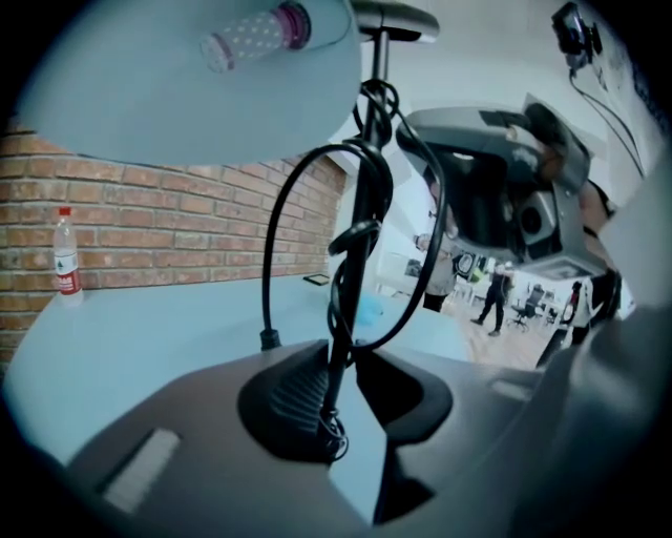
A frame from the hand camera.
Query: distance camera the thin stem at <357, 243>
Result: 9.4 centimeters
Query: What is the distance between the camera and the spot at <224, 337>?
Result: 26.7 centimeters
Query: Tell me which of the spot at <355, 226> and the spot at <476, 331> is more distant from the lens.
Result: The spot at <476, 331>
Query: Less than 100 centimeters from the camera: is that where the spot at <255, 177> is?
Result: Yes
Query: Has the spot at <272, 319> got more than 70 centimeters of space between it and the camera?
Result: No
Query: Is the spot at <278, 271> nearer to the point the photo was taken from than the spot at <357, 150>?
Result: No
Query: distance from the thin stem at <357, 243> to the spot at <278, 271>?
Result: 69.8 centimeters
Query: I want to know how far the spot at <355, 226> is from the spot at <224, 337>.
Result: 34.4 centimeters
